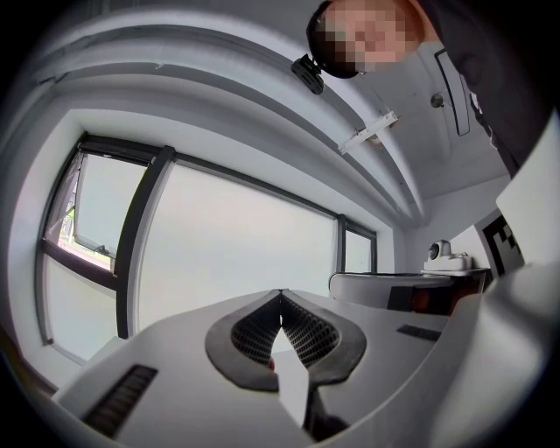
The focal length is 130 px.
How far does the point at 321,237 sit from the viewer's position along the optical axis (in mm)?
1271

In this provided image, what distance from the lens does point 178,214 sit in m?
0.692

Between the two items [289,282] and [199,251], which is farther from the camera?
[289,282]

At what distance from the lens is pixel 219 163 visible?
0.783m

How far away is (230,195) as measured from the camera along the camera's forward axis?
88.4 centimetres

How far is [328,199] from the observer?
1072 mm

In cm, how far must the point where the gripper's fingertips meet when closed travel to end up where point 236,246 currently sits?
80.6

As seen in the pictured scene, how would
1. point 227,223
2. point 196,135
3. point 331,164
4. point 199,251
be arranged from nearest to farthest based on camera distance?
point 196,135
point 199,251
point 227,223
point 331,164

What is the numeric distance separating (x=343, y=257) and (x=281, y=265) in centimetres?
69.5

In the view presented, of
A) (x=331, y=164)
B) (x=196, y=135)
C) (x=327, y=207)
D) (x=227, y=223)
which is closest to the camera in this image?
(x=196, y=135)

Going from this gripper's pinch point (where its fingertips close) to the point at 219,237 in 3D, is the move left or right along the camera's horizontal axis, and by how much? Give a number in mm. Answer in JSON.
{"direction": "left", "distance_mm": 406}

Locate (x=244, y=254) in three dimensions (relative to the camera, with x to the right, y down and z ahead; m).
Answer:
(-0.248, 0.195, 0.869)

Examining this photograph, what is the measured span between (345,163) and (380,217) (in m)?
0.865

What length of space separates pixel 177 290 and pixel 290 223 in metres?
0.934

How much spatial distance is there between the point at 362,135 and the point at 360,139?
31mm

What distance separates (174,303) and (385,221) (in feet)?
7.175

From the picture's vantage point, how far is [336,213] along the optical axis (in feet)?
4.327

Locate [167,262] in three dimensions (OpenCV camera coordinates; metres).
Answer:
(-0.662, 0.218, 0.617)

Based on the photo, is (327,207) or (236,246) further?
(327,207)

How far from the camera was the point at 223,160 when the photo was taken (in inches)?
29.76

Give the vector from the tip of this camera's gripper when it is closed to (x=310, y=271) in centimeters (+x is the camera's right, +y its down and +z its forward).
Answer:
(25.1, 36.0, 102.3)

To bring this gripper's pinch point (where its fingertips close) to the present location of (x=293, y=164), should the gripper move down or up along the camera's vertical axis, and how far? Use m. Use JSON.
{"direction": "up", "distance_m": 0.426}

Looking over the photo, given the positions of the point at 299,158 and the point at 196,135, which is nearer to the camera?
the point at 196,135

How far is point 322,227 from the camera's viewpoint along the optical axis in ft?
4.272

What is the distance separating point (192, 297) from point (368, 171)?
61.46 inches

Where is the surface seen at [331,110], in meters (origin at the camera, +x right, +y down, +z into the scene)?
(0.279, -0.644, 0.576)

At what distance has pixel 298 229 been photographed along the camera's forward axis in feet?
3.743
